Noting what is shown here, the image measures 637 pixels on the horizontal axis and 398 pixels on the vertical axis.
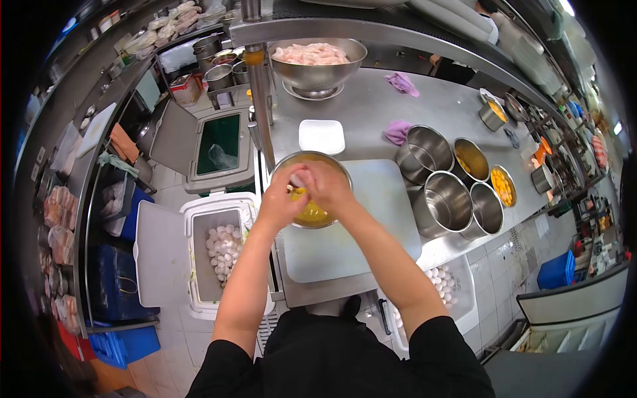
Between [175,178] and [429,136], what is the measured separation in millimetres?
2060

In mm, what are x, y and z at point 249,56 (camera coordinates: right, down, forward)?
(-107, -201, 214)

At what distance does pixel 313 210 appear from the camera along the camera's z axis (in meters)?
0.539

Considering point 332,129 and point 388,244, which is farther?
point 332,129

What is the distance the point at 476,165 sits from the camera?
28.23 inches

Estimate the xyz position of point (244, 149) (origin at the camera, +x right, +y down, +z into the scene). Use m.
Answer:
(-0.376, -0.239, 0.860)

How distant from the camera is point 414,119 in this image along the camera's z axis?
836mm

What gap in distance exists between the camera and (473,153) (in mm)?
720

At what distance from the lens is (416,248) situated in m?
0.560

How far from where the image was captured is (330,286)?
526 millimetres

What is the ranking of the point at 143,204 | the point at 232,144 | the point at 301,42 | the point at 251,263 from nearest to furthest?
the point at 251,263, the point at 143,204, the point at 301,42, the point at 232,144

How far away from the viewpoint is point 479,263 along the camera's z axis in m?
1.619

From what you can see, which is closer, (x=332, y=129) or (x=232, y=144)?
(x=332, y=129)

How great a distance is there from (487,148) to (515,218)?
41.5 cm

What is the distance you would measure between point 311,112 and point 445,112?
72.6cm

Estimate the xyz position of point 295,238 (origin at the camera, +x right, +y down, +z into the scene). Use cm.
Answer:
(-7.9, 9.5, 51.8)

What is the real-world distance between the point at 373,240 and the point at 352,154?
1.420 ft

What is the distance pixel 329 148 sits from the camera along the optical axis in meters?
0.631

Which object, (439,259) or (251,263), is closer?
(251,263)

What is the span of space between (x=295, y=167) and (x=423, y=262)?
48.6 centimetres

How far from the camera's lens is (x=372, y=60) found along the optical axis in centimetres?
173.8

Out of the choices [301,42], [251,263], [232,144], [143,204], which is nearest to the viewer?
[251,263]

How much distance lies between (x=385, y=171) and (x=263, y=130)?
1.394ft
